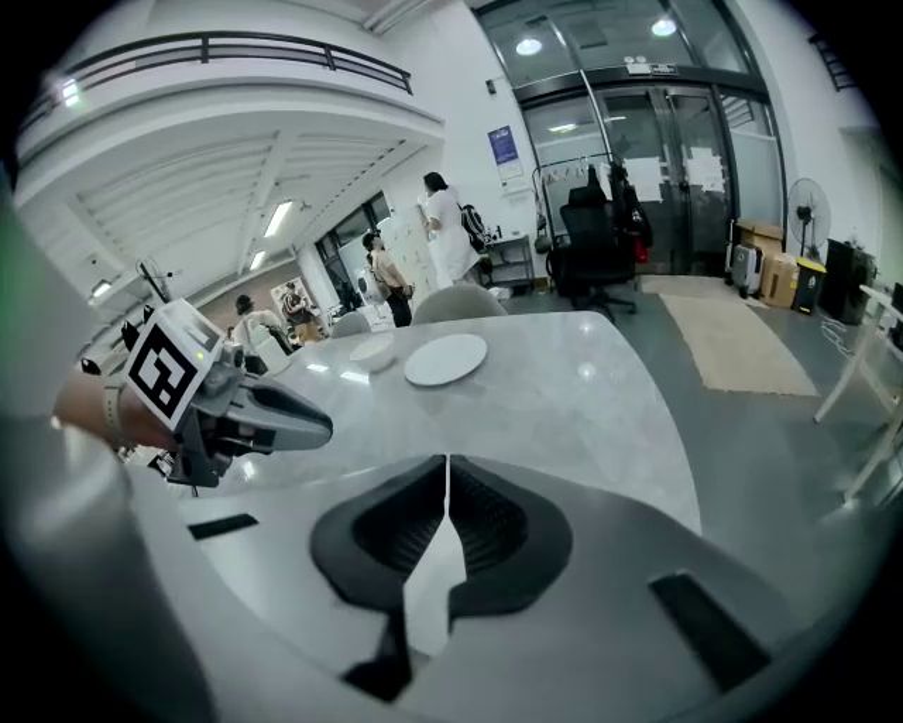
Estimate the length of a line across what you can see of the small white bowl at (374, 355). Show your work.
True size ≈ 8.6 cm
Opposite edges: (357, 365), (393, 343)
Size in pixels = √((393 - 357)² + (365 - 343)²) = 42 px
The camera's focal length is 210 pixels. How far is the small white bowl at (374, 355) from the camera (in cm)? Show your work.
Distance = focal length · true size / size in pixels = 210 · 8.6 / 42 = 43.0 cm
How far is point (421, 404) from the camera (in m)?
0.31
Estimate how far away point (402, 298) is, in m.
2.55
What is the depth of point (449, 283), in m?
3.04
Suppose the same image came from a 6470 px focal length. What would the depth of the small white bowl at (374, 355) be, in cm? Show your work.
Distance = focal length · true size / size in pixels = 6470 · 8.6 / 42 = 1324.8 cm
